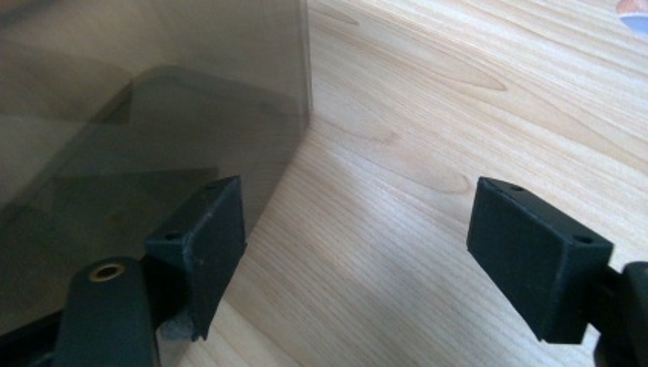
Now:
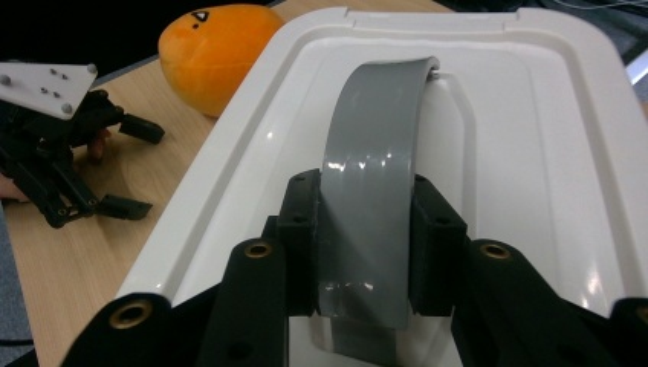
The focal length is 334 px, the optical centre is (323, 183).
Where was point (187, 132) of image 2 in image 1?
out of view
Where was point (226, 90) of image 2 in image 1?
out of view
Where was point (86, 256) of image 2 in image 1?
out of view
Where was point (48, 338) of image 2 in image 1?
out of view
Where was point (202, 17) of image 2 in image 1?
out of view
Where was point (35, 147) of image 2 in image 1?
out of view
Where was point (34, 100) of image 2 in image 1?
out of view
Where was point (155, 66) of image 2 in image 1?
out of view
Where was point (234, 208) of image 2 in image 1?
out of view
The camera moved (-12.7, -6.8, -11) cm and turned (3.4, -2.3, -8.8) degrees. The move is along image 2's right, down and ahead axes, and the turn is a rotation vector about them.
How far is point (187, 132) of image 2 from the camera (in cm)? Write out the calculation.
In image 1: out of view, so can't triangulate
Estimated depth ≈ 37.5 cm
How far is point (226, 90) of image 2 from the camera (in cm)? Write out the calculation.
In image 1: out of view, so can't triangulate
Estimated depth ≈ 31.9 cm
